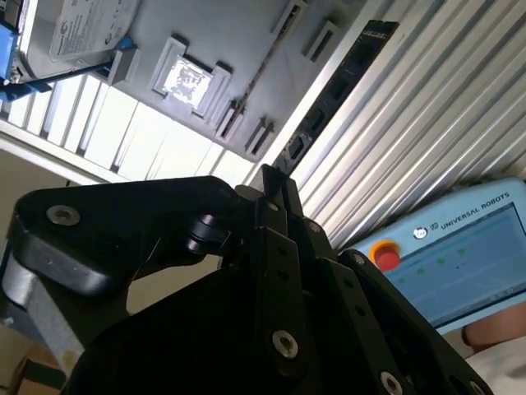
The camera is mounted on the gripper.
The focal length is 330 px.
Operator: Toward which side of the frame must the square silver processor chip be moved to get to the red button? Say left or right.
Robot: right
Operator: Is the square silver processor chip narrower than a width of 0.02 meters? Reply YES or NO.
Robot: NO
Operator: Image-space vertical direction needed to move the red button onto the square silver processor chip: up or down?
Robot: up
